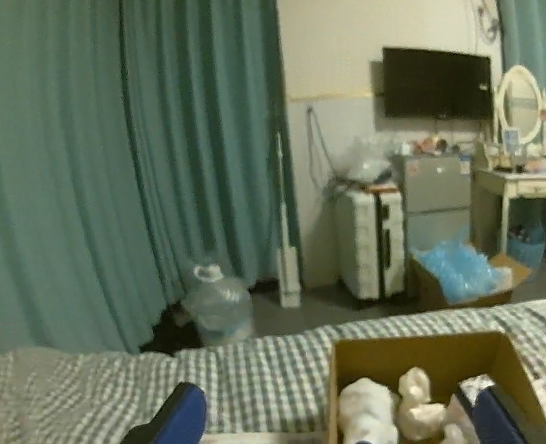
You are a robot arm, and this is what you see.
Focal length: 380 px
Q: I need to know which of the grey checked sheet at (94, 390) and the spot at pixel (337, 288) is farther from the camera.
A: The spot at pixel (337, 288).
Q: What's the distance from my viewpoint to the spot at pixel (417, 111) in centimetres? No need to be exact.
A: 204 centimetres.
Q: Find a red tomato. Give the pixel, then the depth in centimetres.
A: I don't see a red tomato.
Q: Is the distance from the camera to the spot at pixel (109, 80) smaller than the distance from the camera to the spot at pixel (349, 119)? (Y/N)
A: Y.
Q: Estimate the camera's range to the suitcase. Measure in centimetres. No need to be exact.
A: 185 centimetres.
